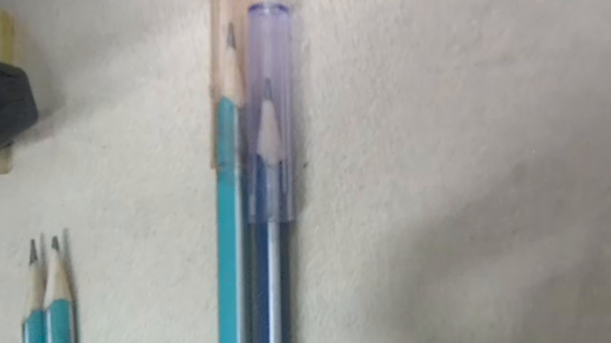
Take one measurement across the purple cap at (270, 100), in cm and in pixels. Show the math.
Real size ≈ 5.0 cm
Edge pixels: (270, 3), (270, 221)
Size in pixels = 221 - 3 = 218 px
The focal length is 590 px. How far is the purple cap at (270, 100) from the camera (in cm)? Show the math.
Distance from the camera = focal length × real size / size in pixels = 590 × 5.0 / 218 = 13.5 cm
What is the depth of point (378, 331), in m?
0.127
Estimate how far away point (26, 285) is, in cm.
17.6
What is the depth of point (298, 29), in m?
0.144
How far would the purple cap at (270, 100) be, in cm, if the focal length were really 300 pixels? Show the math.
Distance from the camera = focal length × real size / size in pixels = 300 × 5.0 / 218 = 6.9 cm
